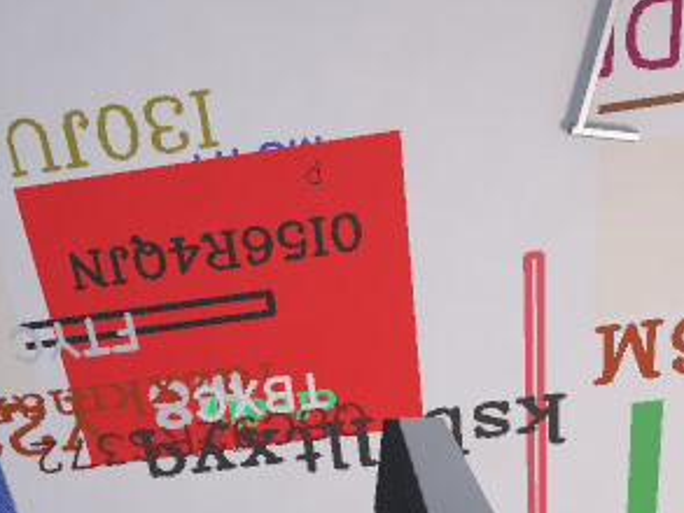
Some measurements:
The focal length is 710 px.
**Question:** What's the range from the camera to the hex key near x=598, y=57? No need to be exact. Don't use digits.
**Answer:** Twenty centimetres.

**Question:** Camera distance of point x=19, y=94? No need to be exact. Don't use digits.
**Answer:** Nineteen centimetres.

**Question:** Let me know the depth of point x=94, y=257. No need to be exact. Don't use digits.
**Answer:** Twenty-one centimetres.

**Question:** How far is point x=138, y=29 from me, looking through this camera? No need to be exact. Don't use digits.
**Answer:** Nineteen centimetres.

**Question:** Does point x=503, y=409 appear closer to the camera than point x=573, y=31 in this picture? Yes or no?
**Answer:** No.

**Question:** How far back from the lens is point x=619, y=206? No need to be exact. Don't use digits.
**Answer:** Twenty-two centimetres.

**Question:** Give the depth of point x=47, y=511 relative to the camera. No need to be exact. Don't use digits.
**Answer:** Twenty-four centimetres.

